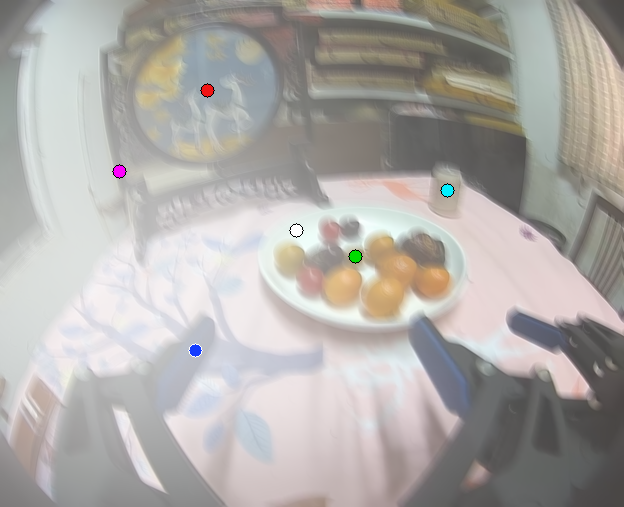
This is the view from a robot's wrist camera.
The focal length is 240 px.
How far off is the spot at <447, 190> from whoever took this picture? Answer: 15.6in
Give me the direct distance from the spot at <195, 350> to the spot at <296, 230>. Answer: 10.9in
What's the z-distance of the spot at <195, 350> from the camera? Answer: 3.4in
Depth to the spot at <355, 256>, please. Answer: 11.2in
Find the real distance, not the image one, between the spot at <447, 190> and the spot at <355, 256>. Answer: 10.3in
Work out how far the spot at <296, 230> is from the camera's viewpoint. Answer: 13.9in
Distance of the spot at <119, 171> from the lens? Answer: 12.7in
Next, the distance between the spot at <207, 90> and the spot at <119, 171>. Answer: 8.7in
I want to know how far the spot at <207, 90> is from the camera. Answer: 13.3in
